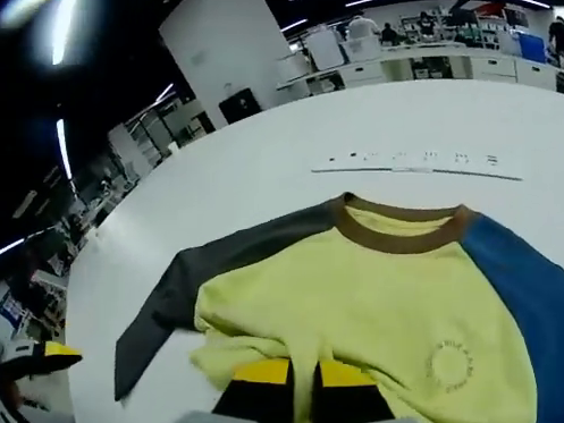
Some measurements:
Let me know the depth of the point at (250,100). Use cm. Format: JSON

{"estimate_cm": 236.6}

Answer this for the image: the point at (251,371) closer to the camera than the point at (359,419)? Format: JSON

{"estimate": false}

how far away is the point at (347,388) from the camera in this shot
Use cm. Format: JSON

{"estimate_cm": 7.4}

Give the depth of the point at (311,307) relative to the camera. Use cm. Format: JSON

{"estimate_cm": 17.0}

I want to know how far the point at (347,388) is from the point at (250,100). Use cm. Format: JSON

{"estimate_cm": 265.0}

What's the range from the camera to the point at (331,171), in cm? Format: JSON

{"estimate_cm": 33.9}

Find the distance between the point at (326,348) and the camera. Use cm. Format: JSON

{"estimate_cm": 12.2}

